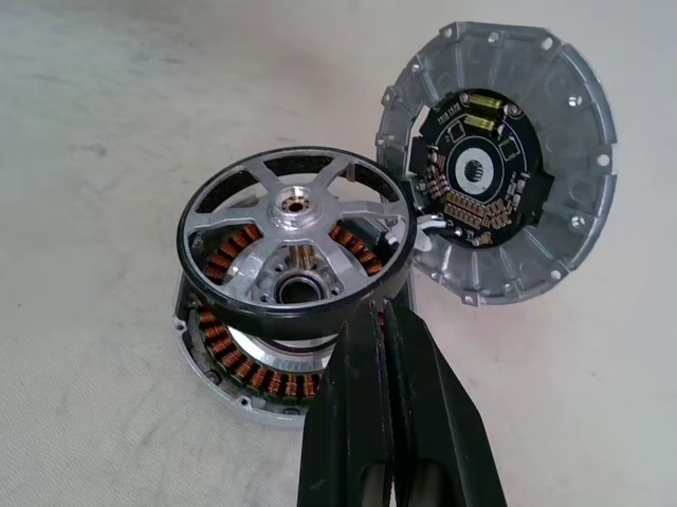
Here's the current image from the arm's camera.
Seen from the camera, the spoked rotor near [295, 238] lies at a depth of 13 cm.
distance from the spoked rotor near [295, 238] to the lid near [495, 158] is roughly 7 cm
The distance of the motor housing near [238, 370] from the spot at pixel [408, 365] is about 9 cm.
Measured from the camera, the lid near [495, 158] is 13 cm away.
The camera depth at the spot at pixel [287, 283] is 13 cm.
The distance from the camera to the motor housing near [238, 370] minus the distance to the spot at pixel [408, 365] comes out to 7 cm.
